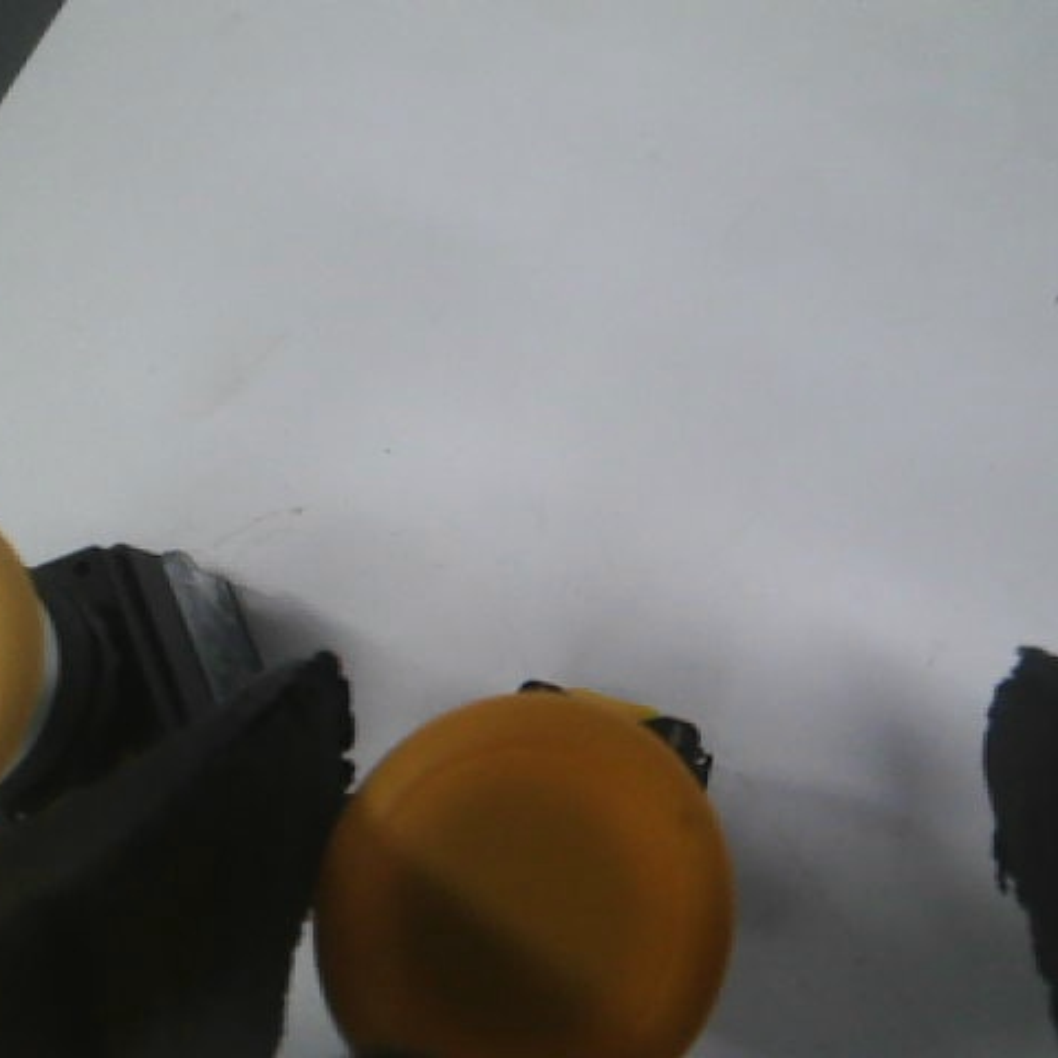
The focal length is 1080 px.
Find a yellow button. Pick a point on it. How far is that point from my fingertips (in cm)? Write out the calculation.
Where the fingertips would meet: at (670, 792), depth ≈ 11.6 cm
Yellow button: at (523, 902), depth ≈ 9.7 cm
Forward = object depth - fingertip depth = 9.7 - 11.6 = -1.9 cm
Right of the fingertips ≈ -1.3 cm
Down from the fingertips ≈ 0.4 cm
Straight-line distance = √(forward² + right² + down²) = √((-1.9)² + (-1.3)² + 0.4²) = 2.3 cm
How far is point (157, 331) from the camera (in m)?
0.20
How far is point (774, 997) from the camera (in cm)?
16.6
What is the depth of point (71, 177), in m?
0.21
